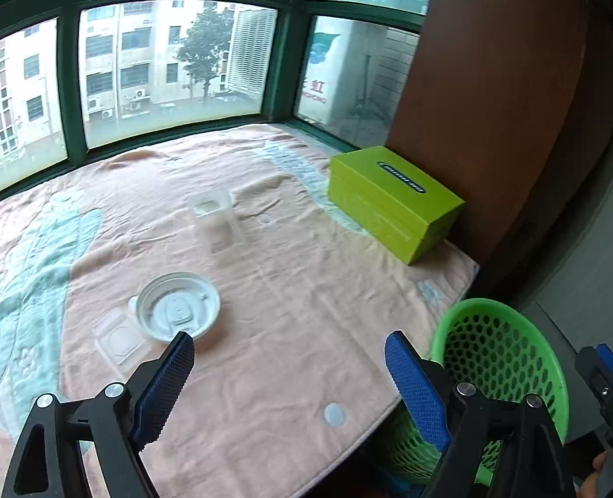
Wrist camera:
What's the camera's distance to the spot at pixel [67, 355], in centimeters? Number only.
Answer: 19.3
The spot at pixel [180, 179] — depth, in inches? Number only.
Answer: 18.7
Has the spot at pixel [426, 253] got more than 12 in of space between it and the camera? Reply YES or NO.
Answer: YES
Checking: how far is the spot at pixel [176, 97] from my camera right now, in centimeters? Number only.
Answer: 59.9
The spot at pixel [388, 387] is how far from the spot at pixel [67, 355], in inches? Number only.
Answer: 14.1
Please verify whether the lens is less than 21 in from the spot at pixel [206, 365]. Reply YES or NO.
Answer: YES
